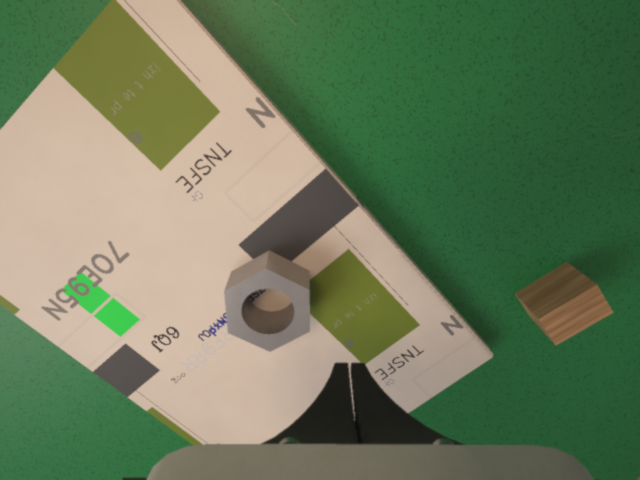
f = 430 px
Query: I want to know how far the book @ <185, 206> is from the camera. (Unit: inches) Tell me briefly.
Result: The book @ <185, 206> lies at roughly 7.8 inches from the camera.
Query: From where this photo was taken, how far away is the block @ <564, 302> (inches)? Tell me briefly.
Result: The distance between the lens and the block @ <564, 302> is 8.2 inches.
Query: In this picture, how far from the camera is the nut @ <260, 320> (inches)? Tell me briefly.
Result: The distance between the lens and the nut @ <260, 320> is 8.3 inches.
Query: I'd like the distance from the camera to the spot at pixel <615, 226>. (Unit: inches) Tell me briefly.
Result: The z-distance from the camera to the spot at pixel <615, 226> is 8.7 inches.
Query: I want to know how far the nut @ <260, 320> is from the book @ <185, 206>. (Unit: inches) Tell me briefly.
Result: The actual distance between the nut @ <260, 320> and the book @ <185, 206> is close to 2.6 inches.
